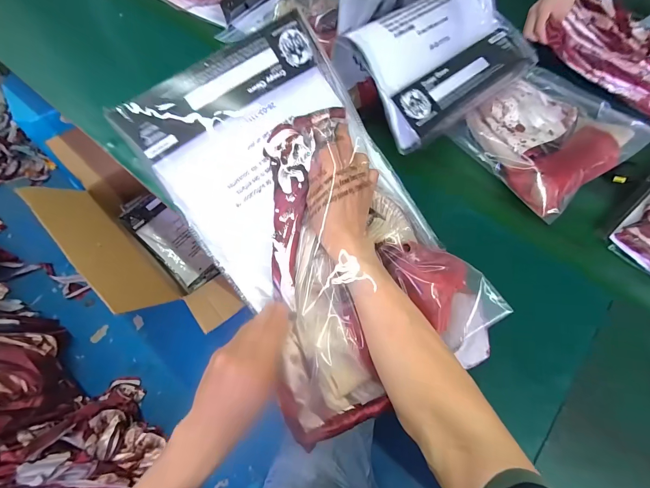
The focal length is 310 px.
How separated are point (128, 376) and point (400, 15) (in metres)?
1.321

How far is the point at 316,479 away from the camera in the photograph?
479 mm

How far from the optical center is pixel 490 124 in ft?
1.836

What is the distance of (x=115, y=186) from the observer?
3.776 ft

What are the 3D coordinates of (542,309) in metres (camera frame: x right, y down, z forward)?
(0.324, 0.098, 0.453)

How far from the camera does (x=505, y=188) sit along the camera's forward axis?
0.521 meters

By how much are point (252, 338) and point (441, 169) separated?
448 millimetres

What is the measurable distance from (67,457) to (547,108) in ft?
4.472

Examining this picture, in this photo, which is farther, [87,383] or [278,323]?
[87,383]

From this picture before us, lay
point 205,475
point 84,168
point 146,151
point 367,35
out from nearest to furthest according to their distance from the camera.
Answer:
point 205,475 < point 146,151 < point 367,35 < point 84,168

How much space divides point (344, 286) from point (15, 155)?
6.062 feet

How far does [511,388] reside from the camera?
0.429 metres

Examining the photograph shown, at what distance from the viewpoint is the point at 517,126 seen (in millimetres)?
554

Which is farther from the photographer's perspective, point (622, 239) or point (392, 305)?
point (622, 239)

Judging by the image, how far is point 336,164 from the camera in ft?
1.177

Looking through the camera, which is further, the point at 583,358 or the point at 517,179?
the point at 517,179

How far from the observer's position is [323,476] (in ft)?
1.579

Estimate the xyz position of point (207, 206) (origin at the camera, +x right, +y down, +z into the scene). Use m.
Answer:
(-0.163, -0.052, 0.431)

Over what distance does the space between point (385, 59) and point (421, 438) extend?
0.514 meters

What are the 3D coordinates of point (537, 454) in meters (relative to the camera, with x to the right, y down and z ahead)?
(0.273, 0.270, 0.388)

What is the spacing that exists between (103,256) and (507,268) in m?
0.996

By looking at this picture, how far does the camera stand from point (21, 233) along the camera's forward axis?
139.6 cm

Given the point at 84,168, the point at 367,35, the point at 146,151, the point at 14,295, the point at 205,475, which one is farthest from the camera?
the point at 14,295
